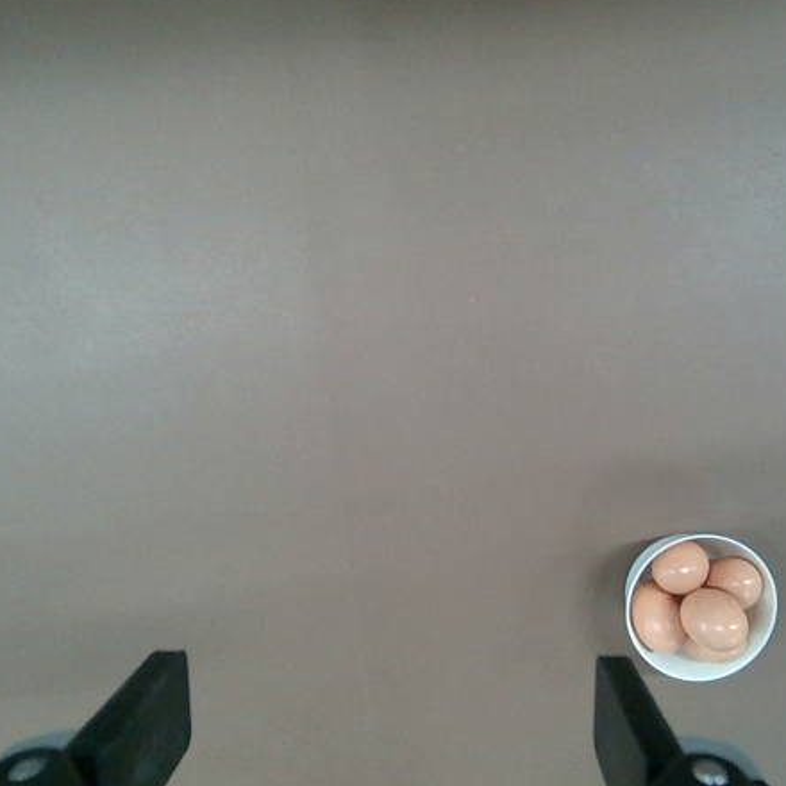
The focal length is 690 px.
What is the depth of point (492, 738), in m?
0.591
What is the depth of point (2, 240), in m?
0.546
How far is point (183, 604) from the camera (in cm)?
57.8
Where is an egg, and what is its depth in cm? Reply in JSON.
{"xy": [656, 617], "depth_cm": 53.4}
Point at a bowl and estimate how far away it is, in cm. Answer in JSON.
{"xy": [676, 665], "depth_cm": 53.9}
